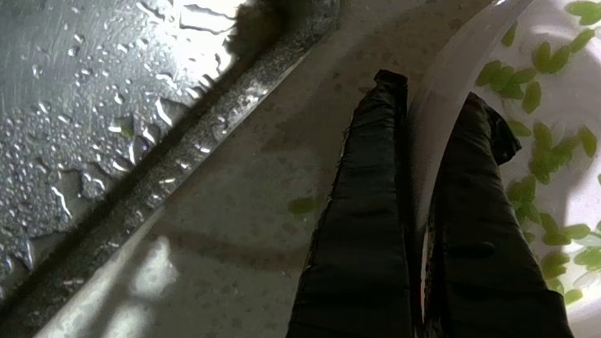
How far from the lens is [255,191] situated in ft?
0.63

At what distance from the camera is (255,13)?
195 millimetres

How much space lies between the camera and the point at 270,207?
0.19m

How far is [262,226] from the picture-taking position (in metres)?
0.19

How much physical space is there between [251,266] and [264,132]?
48 millimetres

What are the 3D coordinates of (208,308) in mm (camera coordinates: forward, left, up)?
(198, 32, -49)

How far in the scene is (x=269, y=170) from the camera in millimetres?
190

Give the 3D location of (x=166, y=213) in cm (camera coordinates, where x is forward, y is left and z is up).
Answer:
(19.6, 4.7, -1.5)

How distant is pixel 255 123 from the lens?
0.19m

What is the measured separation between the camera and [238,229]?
0.635 ft

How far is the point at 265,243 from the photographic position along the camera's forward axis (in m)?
0.20

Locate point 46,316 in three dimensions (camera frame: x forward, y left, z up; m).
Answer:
(0.205, 0.090, -0.053)

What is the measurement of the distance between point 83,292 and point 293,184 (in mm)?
85

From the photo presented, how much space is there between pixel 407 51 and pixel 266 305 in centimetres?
10.4

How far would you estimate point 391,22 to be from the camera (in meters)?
0.18

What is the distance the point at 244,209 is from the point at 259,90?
0.04 m
